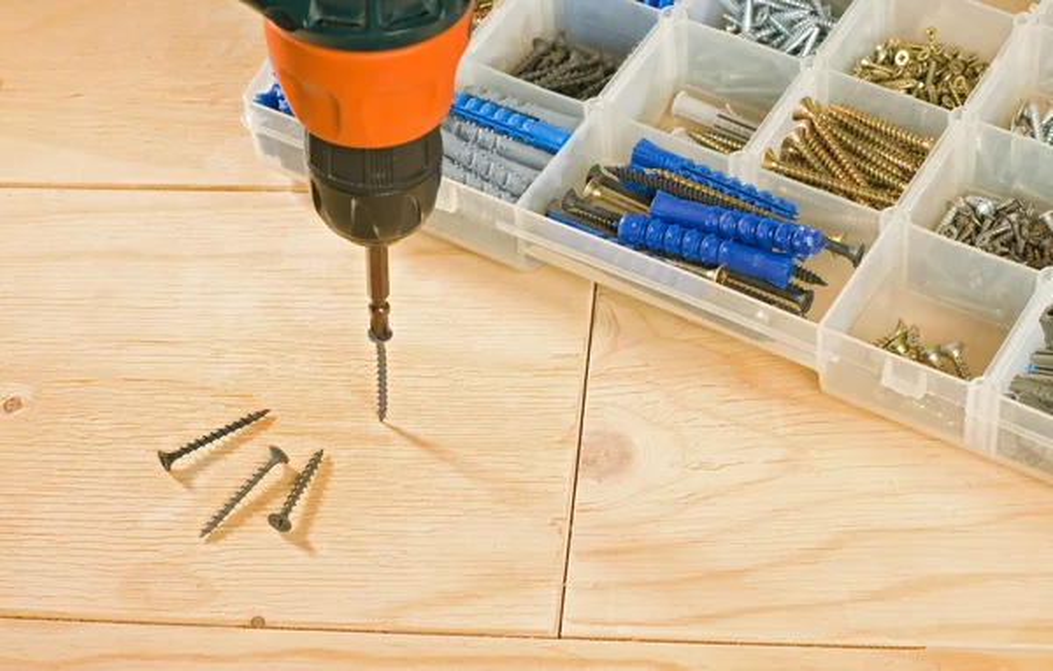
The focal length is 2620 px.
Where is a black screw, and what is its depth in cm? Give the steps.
Location: (207, 440)
Opposite edges: (162, 462), (269, 410)
Apparent span = sqrt((269 - 162)^2 + (462 - 410)^2) = 119 px
Real span ≈ 3.6 cm
Distance = focal length * real span / apparent span = 2620 * 3.6 / 119 = 79.3 cm
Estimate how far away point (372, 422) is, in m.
0.80
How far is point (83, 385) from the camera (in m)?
0.82
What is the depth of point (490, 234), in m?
0.84
